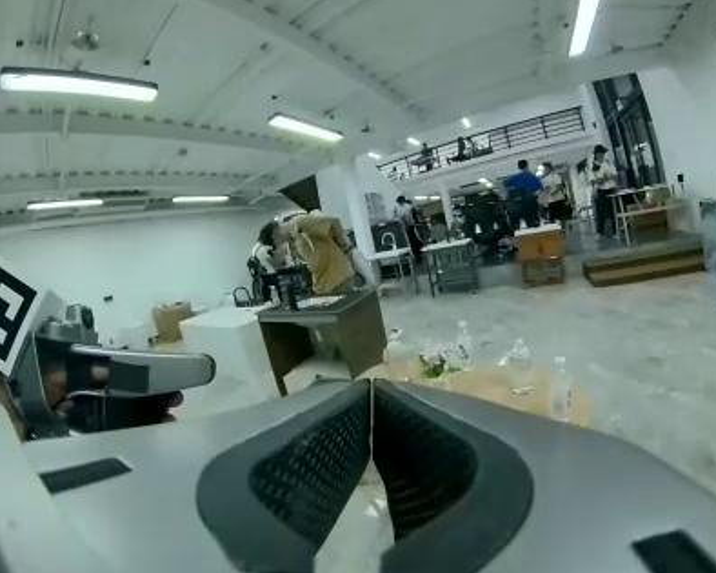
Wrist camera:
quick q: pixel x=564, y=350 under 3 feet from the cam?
no
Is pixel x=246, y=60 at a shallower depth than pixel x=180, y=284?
yes
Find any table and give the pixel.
x=497, y=382
